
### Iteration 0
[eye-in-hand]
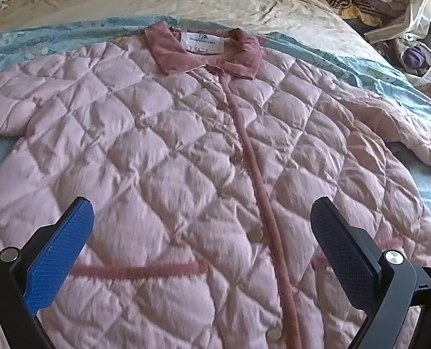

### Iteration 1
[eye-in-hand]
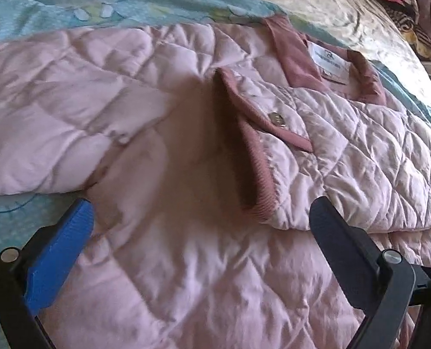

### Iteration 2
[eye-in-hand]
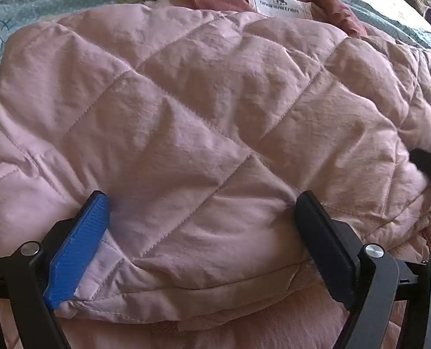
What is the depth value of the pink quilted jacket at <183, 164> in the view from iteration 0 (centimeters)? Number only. 28.7
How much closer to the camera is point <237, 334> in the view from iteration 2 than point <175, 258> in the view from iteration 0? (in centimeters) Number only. 11.3
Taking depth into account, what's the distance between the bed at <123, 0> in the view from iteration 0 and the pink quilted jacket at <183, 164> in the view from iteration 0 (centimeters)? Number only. 68.2
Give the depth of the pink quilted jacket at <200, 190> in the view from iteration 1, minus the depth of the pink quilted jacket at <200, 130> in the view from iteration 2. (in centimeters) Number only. 7.2
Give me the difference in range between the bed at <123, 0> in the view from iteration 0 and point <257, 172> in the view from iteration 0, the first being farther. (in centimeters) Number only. 35.5
